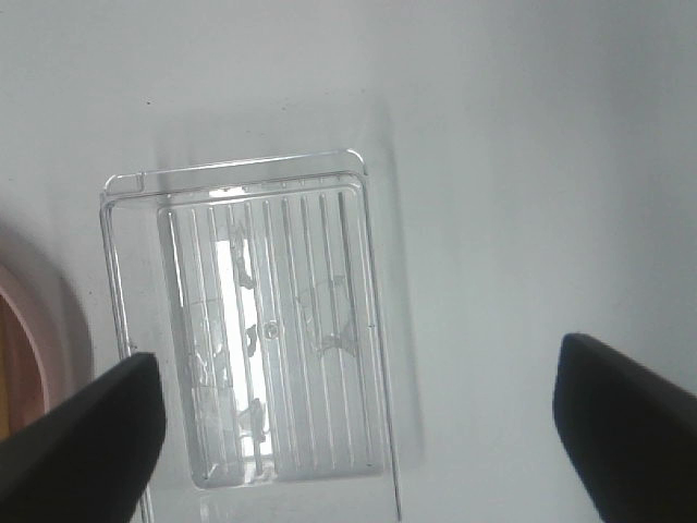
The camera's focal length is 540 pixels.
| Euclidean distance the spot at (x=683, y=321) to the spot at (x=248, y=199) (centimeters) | 26.4 |
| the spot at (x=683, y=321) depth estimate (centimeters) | 32.0 |
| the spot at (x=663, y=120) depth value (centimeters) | 31.0 |
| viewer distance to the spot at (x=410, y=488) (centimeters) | 33.7 |
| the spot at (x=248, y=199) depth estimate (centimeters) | 32.5 |
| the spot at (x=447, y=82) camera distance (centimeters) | 31.4 |
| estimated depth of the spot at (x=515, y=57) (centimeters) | 31.2 |
